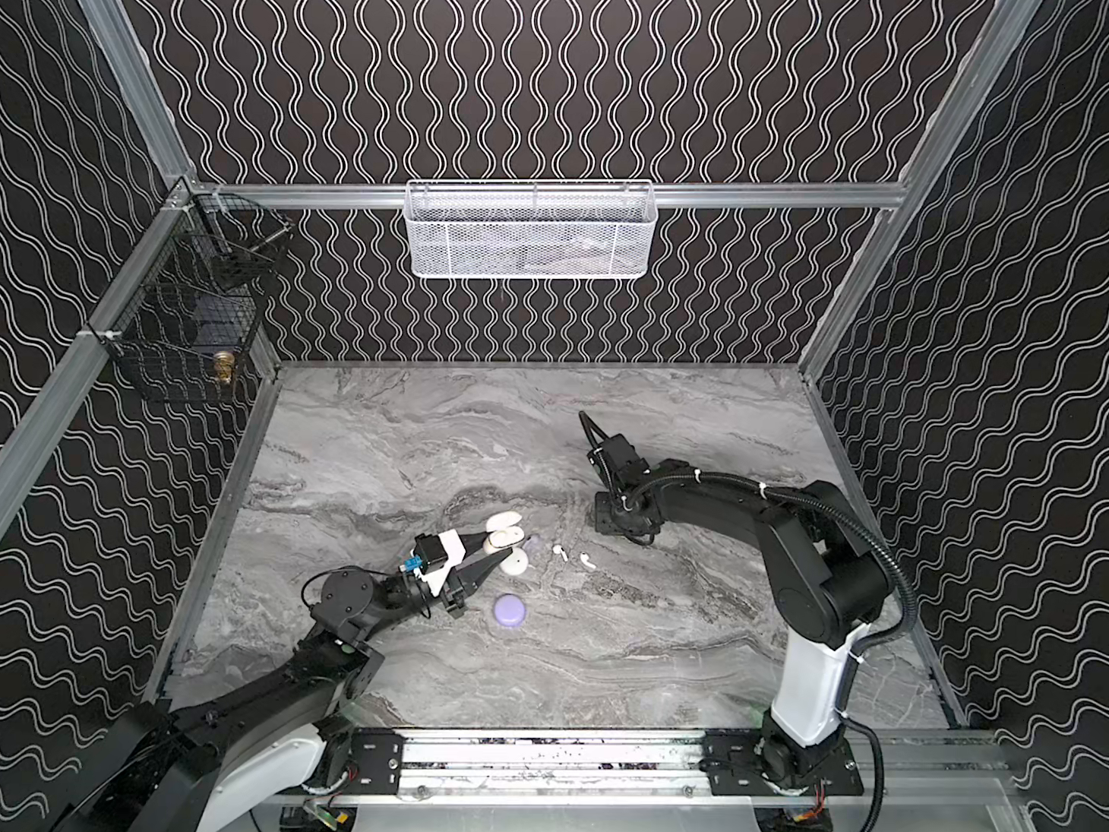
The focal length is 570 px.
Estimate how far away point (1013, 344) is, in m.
0.74
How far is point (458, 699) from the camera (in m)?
0.82
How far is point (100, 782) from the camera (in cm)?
43.2
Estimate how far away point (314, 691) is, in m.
0.57
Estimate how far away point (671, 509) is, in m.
0.69
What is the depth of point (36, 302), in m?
0.65
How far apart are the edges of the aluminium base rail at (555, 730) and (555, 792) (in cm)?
7.3
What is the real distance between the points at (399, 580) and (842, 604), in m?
0.46
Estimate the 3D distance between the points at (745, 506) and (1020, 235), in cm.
56.3
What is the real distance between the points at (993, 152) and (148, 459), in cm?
129.9
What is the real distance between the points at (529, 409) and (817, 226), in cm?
61.6
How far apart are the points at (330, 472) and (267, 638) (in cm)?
30.7
